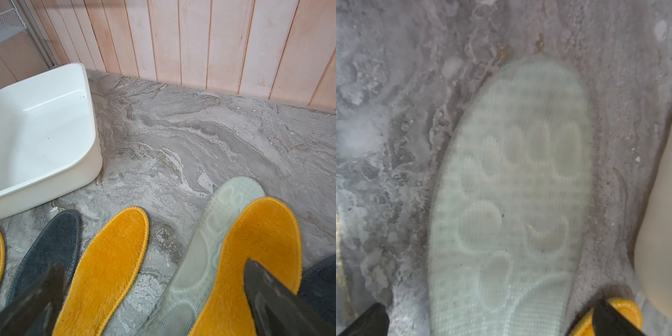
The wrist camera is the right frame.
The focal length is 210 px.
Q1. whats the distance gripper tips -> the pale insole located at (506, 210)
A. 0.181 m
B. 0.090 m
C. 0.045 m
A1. C

